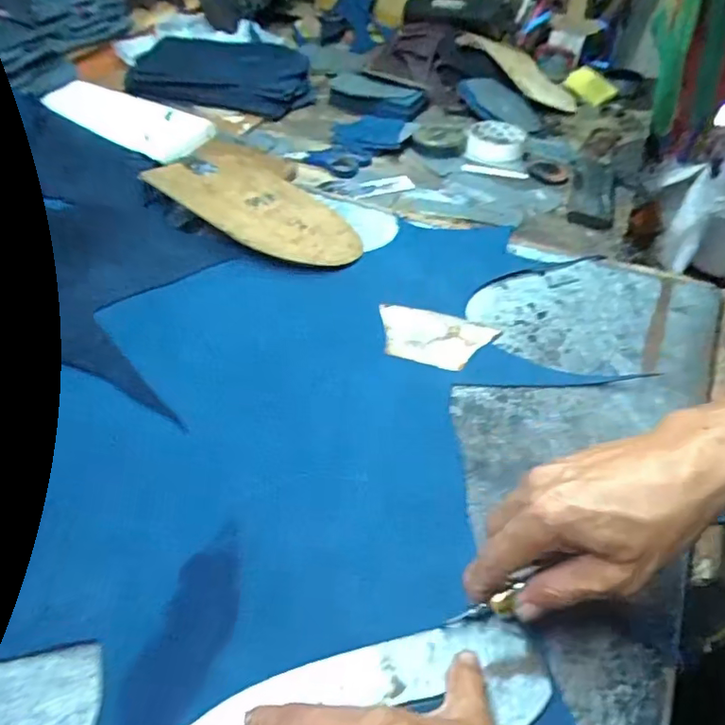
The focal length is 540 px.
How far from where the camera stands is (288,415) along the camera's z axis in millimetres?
437

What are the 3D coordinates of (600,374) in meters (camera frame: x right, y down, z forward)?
(0.203, 0.010, 0.459)

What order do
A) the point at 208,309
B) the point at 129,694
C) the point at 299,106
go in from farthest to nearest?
1. the point at 299,106
2. the point at 208,309
3. the point at 129,694

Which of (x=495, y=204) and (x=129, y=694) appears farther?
(x=495, y=204)

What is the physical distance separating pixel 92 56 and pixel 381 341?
0.775m

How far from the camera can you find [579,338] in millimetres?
493

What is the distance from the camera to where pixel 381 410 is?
0.443 meters

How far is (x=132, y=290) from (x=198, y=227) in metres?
0.118

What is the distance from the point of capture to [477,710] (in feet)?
0.842

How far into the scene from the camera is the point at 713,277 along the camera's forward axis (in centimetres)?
199.8

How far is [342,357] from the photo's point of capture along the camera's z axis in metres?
0.481

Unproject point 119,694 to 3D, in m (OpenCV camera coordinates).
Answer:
(-0.138, 0.188, 0.306)

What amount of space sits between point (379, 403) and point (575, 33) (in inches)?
39.45

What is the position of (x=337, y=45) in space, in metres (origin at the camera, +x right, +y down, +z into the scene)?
(-0.051, -0.643, 1.093)

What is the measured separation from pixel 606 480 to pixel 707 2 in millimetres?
1022

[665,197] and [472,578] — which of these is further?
[665,197]

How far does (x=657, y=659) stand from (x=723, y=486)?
0.128 m

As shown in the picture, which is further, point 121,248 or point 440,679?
point 121,248

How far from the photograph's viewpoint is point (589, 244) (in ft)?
2.131

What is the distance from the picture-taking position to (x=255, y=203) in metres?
0.617

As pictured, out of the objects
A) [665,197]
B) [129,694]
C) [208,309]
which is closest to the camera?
[129,694]

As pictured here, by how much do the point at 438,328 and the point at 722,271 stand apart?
1942 mm

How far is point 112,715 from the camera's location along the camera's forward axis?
300mm
